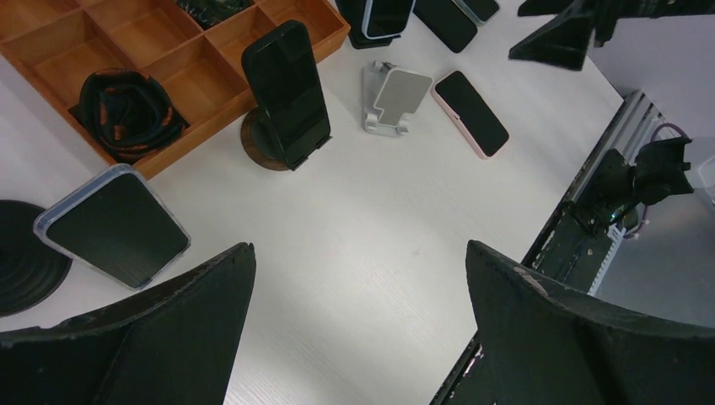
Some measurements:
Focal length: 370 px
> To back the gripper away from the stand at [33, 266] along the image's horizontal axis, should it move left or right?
Right
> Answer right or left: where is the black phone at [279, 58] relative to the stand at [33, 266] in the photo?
Right
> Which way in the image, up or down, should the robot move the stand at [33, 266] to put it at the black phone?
Up
